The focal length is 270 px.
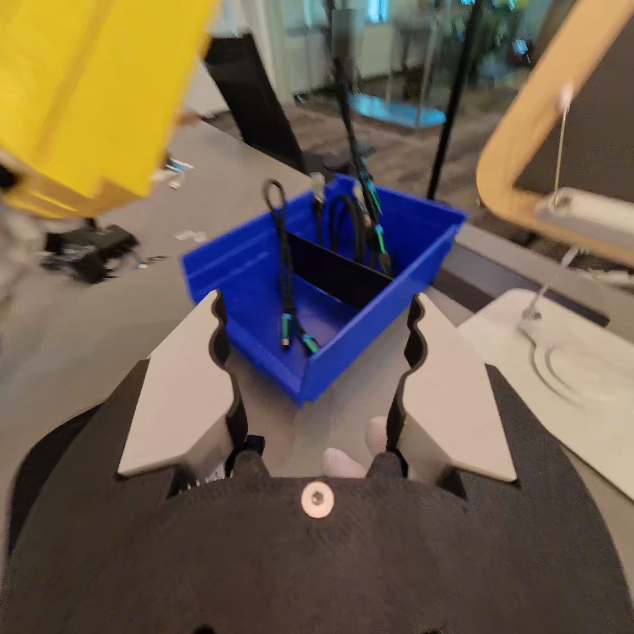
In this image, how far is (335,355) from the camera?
0.245m

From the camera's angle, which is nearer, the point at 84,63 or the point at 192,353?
the point at 192,353

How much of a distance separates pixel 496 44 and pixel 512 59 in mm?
454

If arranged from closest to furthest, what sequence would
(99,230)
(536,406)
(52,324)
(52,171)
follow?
(52,171) → (536,406) → (52,324) → (99,230)

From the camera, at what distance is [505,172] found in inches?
8.63

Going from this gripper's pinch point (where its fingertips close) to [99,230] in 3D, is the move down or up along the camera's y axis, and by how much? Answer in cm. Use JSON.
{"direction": "up", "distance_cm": 19.0}

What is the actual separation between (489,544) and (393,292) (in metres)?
0.238

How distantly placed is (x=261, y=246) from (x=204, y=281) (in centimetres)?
9.4

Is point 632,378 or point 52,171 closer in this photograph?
point 52,171

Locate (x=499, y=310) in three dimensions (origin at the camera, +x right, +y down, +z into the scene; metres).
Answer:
(0.239, -0.009, 0.349)

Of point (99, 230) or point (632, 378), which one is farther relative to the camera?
point (99, 230)

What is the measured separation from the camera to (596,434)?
24.5cm

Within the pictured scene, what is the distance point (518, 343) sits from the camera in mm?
315

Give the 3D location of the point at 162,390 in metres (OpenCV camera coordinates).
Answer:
(-0.044, 0.021, 0.076)

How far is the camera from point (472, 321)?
13.38 inches

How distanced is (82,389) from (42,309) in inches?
8.05

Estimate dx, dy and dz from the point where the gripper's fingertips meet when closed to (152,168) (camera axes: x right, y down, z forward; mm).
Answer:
(-115, -89, 34)

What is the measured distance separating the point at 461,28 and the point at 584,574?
16.507ft

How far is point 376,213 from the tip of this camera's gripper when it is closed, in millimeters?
232

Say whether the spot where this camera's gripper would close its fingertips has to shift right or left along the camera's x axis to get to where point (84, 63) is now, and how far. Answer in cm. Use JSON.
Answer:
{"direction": "left", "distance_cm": 13.0}

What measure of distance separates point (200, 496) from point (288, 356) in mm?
279

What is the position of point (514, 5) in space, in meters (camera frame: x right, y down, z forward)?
(2.794, -4.409, 3.761)

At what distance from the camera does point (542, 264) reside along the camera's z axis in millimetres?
408

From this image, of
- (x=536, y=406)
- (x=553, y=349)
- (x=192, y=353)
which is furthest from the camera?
(x=553, y=349)

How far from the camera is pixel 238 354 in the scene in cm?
33.6

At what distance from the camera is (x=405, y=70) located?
4.414 meters

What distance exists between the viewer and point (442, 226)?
347mm
